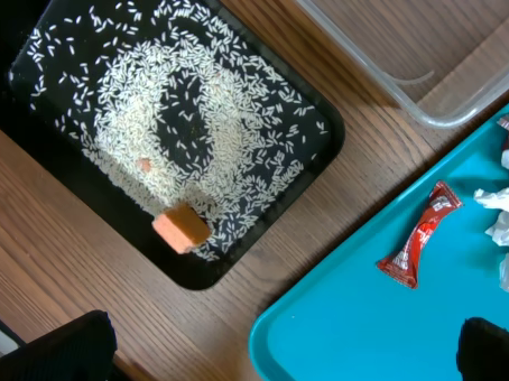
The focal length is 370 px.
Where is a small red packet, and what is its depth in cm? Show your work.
Pixel: (399, 267)
Edge pixels: (395, 278), (455, 195)
Size in pixels = √((455 - 395)² + (278 - 195)²) = 102 px
True size ≈ 8.1 cm
Distance from the camera = focal length · true size / size in pixels = 370 · 8.1 / 102 = 29.4 cm
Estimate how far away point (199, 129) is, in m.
0.305
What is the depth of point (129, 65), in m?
0.300
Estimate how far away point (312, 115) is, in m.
0.292
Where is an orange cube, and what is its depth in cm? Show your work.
Pixel: (179, 225)
Edge pixels: (165, 210), (199, 244)
Size in pixels = √((199 - 165)² + (244 - 210)²) = 48 px
True size ≈ 3.8 cm
Distance from the camera = focal length · true size / size in pixels = 370 · 3.8 / 48 = 29.3 cm
